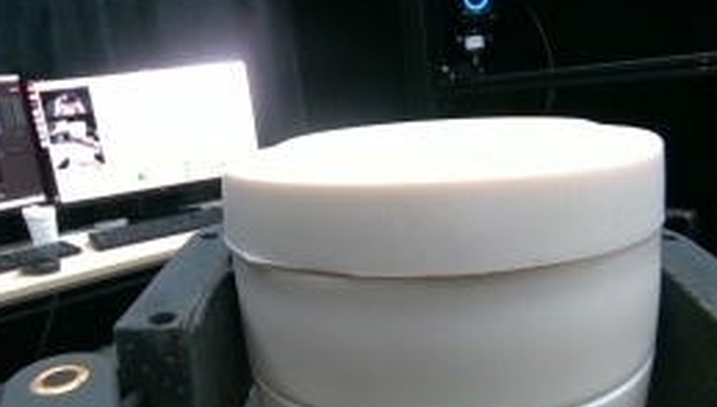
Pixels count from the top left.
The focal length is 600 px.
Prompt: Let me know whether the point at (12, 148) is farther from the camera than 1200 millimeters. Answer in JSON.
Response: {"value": true}

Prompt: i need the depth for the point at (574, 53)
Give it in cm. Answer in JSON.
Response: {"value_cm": 122.9}

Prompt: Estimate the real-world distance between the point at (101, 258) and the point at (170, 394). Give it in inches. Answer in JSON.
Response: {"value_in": 59.9}

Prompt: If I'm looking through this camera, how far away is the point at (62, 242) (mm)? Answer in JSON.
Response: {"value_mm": 1618}

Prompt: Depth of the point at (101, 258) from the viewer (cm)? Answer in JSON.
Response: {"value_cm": 146.5}

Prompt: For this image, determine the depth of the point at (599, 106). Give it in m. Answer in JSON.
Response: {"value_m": 1.190}

